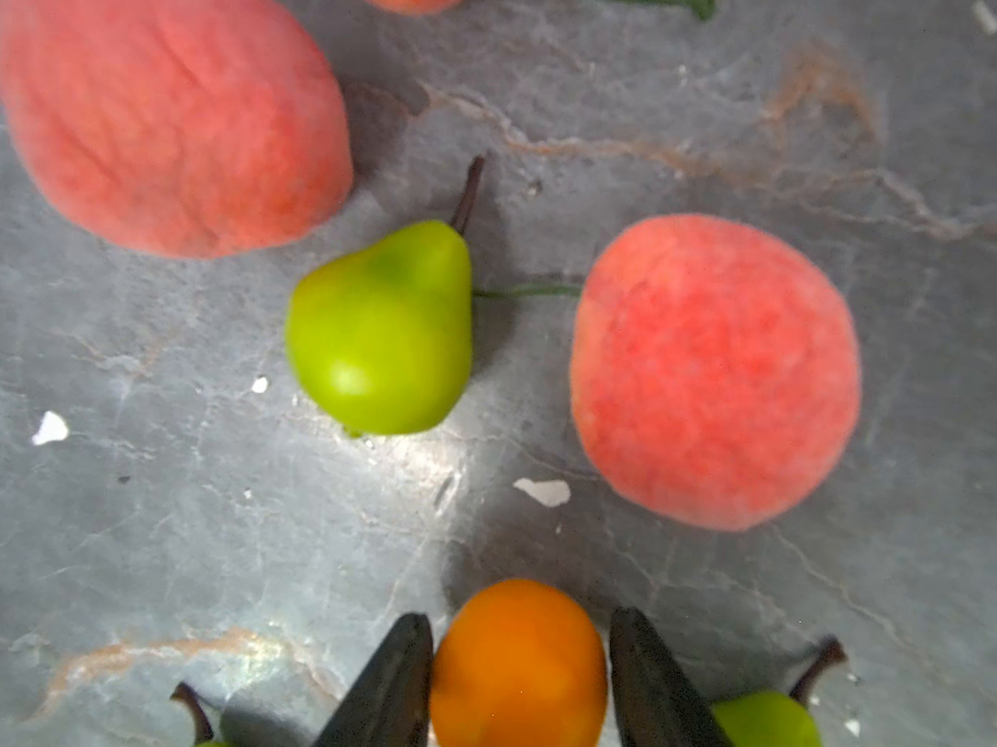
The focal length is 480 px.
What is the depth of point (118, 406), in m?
0.108
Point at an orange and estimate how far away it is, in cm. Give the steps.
Position in the image: (522, 682)
Edges: (432, 684), (606, 684)
Span in pixels = 606 - 432 = 174 px
True span ≈ 3.0 cm
Depth = focal length · true span / span in pixels = 480 · 3.0 / 174 = 8.3 cm
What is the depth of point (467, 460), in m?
0.099
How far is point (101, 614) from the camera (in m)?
0.120
